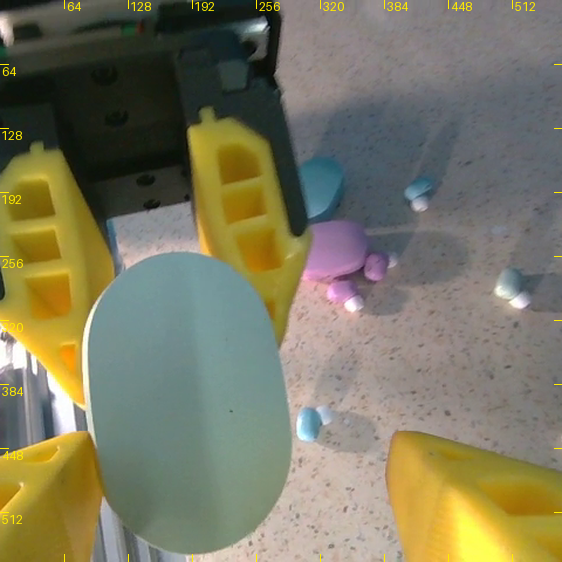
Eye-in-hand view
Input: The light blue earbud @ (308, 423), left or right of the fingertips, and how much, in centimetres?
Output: right: 4.2
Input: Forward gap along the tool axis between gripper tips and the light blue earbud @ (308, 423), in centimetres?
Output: 15.7
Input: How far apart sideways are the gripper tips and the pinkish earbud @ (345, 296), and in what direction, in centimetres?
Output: right: 7.4
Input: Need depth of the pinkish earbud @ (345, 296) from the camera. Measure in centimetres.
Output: 32.8
